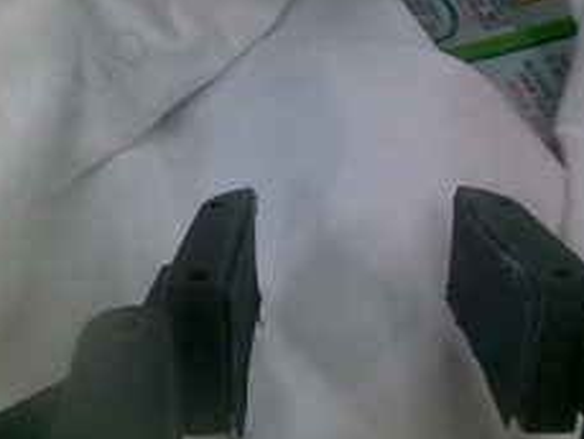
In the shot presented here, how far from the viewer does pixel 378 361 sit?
11.4 centimetres

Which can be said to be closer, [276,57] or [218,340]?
[218,340]

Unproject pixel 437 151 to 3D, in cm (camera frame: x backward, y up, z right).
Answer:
(-12.3, 1.5, 3.2)

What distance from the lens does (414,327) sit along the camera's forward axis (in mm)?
114

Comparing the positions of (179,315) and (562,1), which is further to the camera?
(562,1)

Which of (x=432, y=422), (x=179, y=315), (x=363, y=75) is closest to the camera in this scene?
(x=179, y=315)

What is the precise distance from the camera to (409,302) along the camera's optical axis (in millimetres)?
115

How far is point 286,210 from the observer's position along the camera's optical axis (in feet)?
0.412

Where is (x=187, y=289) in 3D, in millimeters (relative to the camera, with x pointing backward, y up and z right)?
(-73, -9, -14)

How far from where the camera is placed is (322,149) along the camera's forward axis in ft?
0.421

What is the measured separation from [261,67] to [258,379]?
76mm

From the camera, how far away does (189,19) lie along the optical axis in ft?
0.438

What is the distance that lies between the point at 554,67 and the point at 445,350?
79 millimetres

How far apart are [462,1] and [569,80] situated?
1.52 inches

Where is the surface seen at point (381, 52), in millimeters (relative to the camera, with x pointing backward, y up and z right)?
(-133, 41, 22)

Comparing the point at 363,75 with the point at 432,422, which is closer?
the point at 432,422

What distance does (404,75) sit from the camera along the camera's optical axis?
0.426 feet

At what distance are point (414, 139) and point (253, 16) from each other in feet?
0.175

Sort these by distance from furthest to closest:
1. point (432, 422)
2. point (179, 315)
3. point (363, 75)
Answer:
point (363, 75)
point (432, 422)
point (179, 315)

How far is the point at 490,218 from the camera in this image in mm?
82

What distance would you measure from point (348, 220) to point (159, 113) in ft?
0.181

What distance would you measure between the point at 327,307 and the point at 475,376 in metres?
0.033

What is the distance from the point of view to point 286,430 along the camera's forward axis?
114 millimetres
